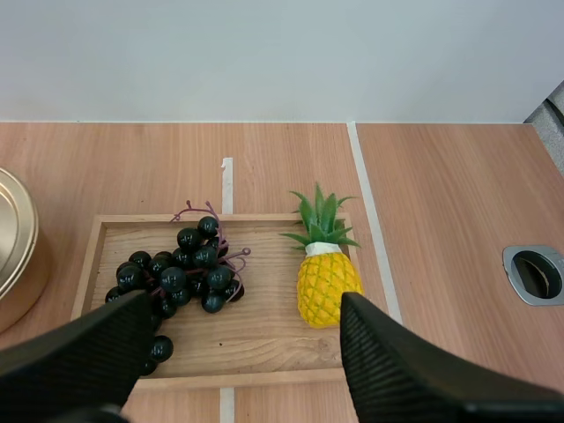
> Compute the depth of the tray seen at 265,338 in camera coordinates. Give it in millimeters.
309mm
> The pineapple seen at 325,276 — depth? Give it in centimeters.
28.4cm
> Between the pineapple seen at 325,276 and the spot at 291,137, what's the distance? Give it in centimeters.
21.7cm
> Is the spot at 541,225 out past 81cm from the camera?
No
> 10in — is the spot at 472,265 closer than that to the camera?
No
